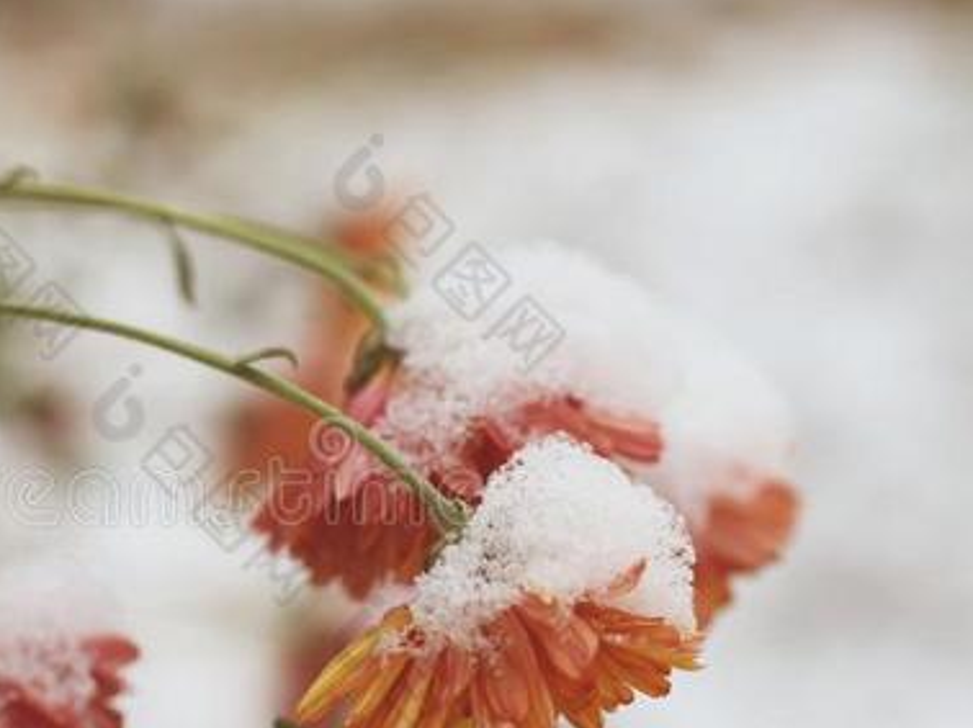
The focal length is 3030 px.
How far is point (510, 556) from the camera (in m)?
0.34
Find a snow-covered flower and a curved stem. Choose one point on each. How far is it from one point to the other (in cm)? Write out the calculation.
Snow-covered flower: at (477, 415), depth ≈ 37.4 cm
Curved stem: at (140, 335), depth ≈ 36.2 cm
Difference across the image ≈ 4.2 cm
Depth difference = 37.4 − 36.2 = 1.2 cm
Distance = √(difference across the image² + depth difference²) = √(4.2² + 1.2²) = 4.4 cm
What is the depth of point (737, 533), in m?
0.41
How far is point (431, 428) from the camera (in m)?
0.37
